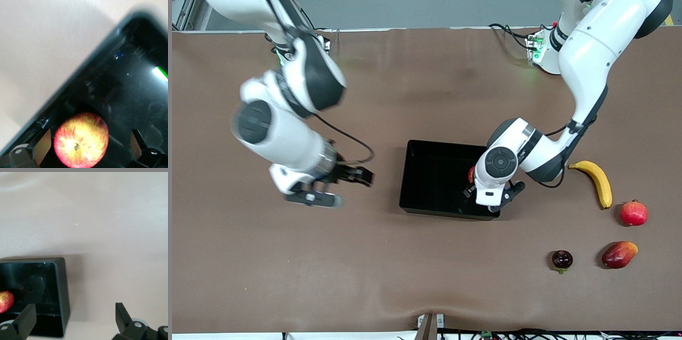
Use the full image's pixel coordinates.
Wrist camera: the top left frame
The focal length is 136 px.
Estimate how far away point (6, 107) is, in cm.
25.8
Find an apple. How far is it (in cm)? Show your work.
Pixel: (81, 139)
Edge pixels: (54, 139), (108, 139)
Apparent size = 108 − 54 = 54 px
True size ≈ 7.4 cm
Distance = focal length × true size ÷ apparent size = 136 × 7.4 ÷ 54 = 18.6 cm
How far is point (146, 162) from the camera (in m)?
0.090
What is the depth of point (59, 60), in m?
0.217
